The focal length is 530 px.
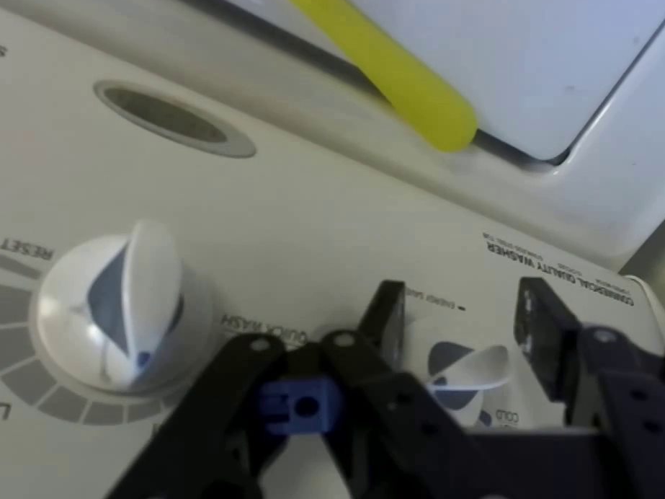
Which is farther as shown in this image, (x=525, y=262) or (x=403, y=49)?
(x=525, y=262)

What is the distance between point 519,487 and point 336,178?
5.12 inches

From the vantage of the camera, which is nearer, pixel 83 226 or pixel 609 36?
pixel 83 226

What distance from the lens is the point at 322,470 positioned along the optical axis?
0.144 meters

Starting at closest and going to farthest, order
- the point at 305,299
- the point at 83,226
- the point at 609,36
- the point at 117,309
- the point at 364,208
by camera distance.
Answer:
the point at 117,309, the point at 83,226, the point at 305,299, the point at 364,208, the point at 609,36

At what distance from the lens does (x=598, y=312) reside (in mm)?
238

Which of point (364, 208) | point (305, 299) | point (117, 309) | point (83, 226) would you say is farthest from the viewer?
point (364, 208)

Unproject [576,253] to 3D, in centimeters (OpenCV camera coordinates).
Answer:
(13.5, 0.2, 28.6)

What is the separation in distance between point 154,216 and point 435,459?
10.2 centimetres

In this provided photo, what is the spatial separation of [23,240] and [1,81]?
0.150 ft

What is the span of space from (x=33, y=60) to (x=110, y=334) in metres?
0.084

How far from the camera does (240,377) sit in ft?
0.357

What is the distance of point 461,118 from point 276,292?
12.2cm

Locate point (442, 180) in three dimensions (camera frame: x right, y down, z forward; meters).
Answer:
(0.051, -0.032, 0.243)

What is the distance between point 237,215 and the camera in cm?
16.0

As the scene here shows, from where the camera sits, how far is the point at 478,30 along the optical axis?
20.8cm

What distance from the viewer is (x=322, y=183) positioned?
0.185 metres

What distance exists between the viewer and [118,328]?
0.113 m

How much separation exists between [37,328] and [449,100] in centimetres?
17.1

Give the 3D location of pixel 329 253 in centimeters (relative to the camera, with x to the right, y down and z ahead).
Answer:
(-0.1, 0.1, 17.2)

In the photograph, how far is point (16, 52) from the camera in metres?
0.148

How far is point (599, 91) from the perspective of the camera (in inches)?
9.31

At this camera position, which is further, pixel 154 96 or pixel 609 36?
pixel 609 36
